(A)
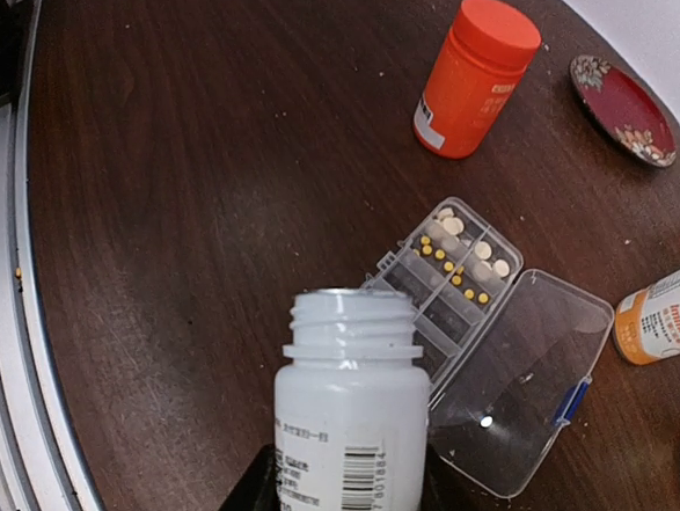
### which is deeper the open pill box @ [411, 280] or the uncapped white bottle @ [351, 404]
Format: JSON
{"value": "open pill box"}

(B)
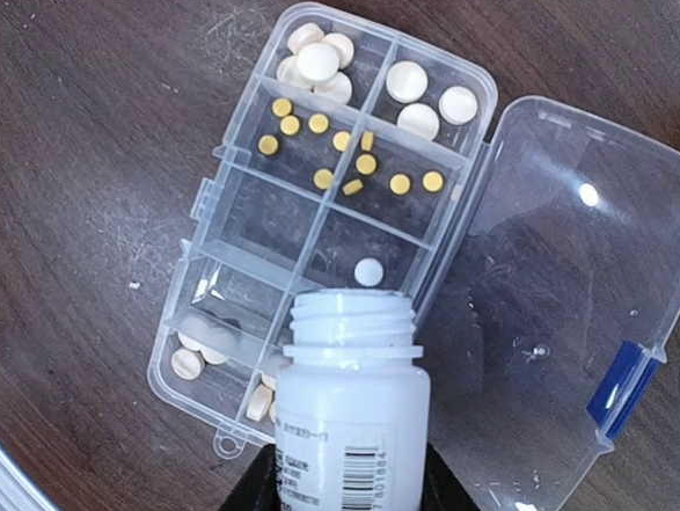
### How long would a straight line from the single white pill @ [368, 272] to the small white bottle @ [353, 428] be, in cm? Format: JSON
{"value_cm": 5.9}

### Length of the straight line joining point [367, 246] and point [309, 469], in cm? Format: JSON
{"value_cm": 7.0}

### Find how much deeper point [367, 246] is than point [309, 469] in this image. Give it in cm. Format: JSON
{"value_cm": 5.5}

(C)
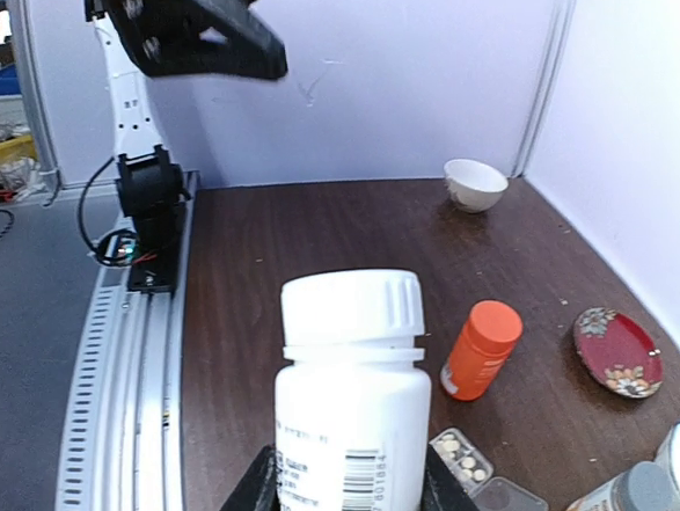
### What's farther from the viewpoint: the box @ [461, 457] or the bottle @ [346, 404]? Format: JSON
{"value": "box"}

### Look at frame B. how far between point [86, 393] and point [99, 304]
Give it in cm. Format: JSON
{"value_cm": 4.3}

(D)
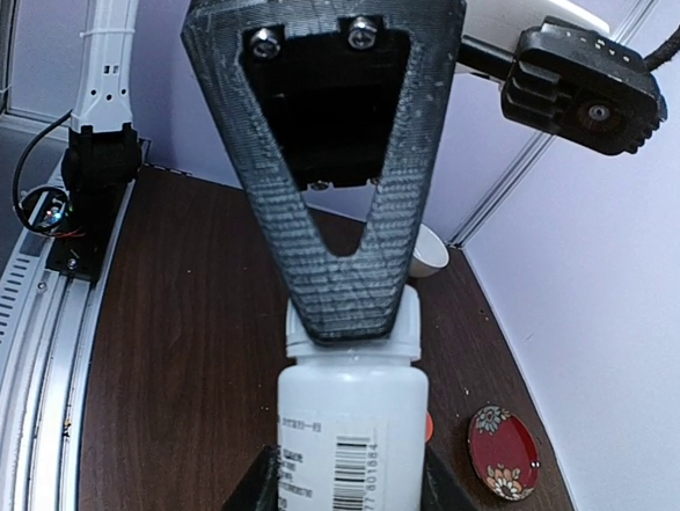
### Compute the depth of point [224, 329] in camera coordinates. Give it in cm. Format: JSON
{"value_cm": 45.2}

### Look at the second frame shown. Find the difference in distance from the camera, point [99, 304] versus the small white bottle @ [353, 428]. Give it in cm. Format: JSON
{"value_cm": 6.4}

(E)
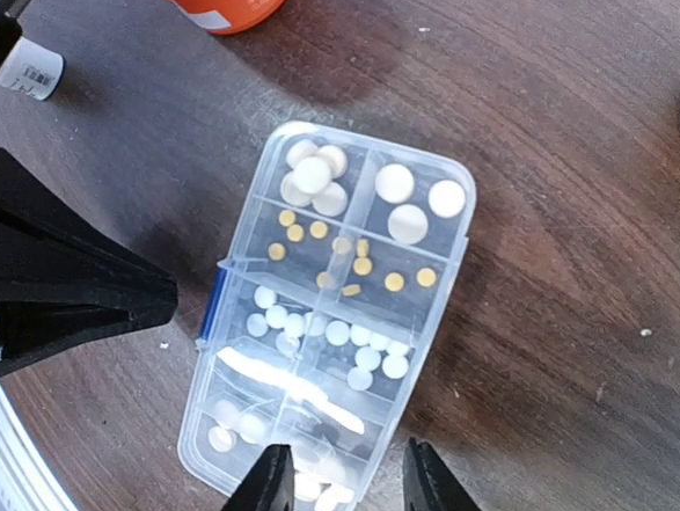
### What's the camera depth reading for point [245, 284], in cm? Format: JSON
{"value_cm": 13.2}

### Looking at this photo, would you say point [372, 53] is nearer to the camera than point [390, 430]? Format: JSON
{"value": false}

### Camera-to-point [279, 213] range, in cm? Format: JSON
{"value_cm": 13.3}

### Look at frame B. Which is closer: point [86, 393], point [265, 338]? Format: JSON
{"value": "point [265, 338]"}

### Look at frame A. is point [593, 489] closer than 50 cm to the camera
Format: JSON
{"value": true}

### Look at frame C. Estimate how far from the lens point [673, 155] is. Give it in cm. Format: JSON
{"value_cm": 46.9}

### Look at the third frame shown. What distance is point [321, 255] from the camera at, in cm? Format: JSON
{"value_cm": 55.7}

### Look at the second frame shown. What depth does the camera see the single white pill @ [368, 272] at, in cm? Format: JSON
{"value_cm": 11.7}

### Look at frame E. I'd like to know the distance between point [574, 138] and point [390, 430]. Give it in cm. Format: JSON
{"value_cm": 11.0}

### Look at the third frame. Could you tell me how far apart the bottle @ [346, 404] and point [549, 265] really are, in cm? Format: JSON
{"value_cm": 62.5}

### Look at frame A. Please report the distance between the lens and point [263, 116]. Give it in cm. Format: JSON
{"value_cm": 26.4}

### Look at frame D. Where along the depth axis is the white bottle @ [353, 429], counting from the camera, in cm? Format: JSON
{"value_cm": 6.4}

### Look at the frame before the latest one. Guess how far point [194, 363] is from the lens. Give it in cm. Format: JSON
{"value_cm": 40.2}

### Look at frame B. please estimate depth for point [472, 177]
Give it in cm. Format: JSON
{"value_cm": 11.4}

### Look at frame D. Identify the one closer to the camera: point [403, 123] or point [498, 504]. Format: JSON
{"value": "point [403, 123]"}

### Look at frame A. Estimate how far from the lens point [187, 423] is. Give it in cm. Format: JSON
{"value_cm": 18.0}

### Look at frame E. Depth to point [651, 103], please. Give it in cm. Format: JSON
{"value_cm": 10.0}

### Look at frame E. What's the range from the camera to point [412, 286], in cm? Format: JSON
{"value_cm": 12.1}

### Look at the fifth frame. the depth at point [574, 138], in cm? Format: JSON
{"value_cm": 11.0}

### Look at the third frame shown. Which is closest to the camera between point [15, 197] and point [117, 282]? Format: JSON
{"value": "point [117, 282]"}

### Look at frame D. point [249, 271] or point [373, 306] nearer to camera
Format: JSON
{"value": "point [373, 306]"}

